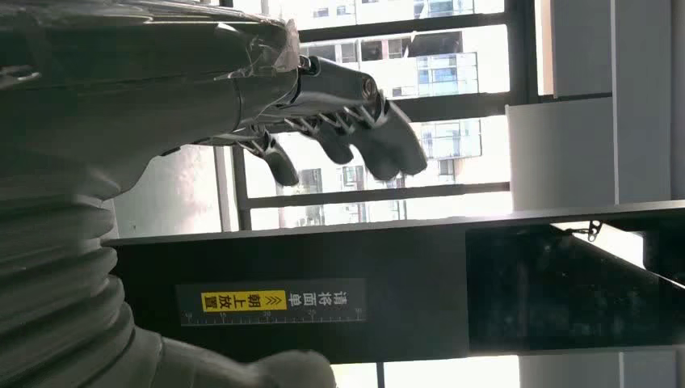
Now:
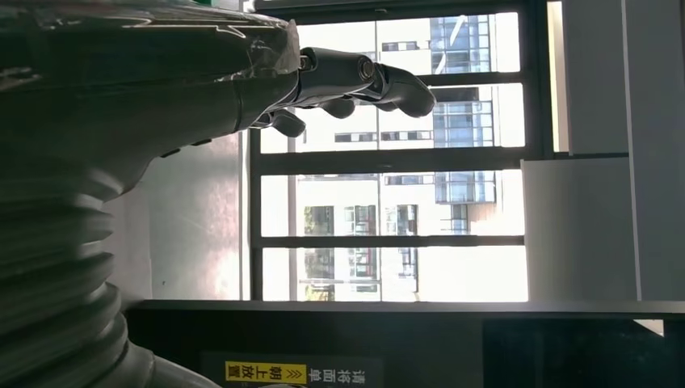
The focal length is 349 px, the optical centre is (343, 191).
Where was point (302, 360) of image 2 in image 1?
[281, 286]
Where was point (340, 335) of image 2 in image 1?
[320, 258]
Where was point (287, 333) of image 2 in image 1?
[265, 260]
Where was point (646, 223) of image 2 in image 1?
[628, 161]
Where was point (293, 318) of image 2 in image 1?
[270, 244]
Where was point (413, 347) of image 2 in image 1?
[396, 264]
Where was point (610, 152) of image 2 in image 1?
[594, 92]
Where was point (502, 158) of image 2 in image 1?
[486, 105]
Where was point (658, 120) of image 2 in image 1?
[643, 55]
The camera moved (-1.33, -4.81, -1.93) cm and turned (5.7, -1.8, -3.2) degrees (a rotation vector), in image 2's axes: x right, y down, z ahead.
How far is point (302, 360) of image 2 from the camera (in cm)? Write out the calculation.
Same point in image 1: (281, 286)
Lens distortion: small
Without the rotation = (281, 286) rotated by (-5.7, 1.8, 3.2) degrees = (284, 320)
Shift in y = 320 - 360 = -40 px
Pixels from centre = 320 - 191 = 129 px
Depth = (focal length · move down - pixels from centre · move ahead) / shift = (349 · (-4.81) - 129 · (-1.93)) / (-40) = (-1678.69 - (-248.97)) / (-40) = -1429.72 / (-40) = 35.7 cm
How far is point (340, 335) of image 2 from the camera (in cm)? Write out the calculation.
Same point in image 1: (320, 258)
Lens distortion: small
Without the rotation = (320, 258) rotated by (-5.7, 1.8, 3.2) degrees = (326, 294)
Shift in y = 294 - 335 = -41 px
Pixels from centre = 294 - 191 = 103 px
Depth = (focal length · move down - pixels from centre · move ahead) / shift = (349 · (-4.81) - 103 · (-1.93)) / (-41) = (-1678.69 - (-198.79)) / (-41) = -1479.9 / (-41) = 36.1 cm
